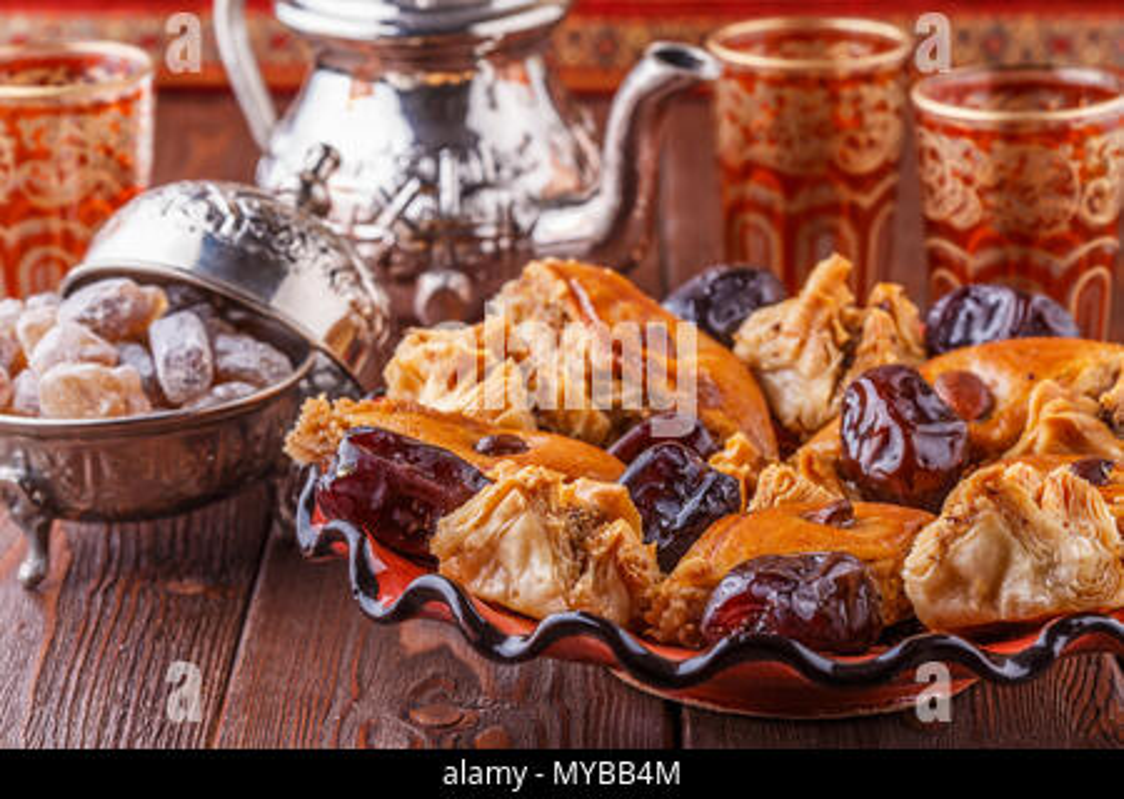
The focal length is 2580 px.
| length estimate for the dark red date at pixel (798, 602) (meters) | 0.03 |
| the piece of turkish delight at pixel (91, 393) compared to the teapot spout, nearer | piece of turkish delight |
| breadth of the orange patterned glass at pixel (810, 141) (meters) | 0.06 |
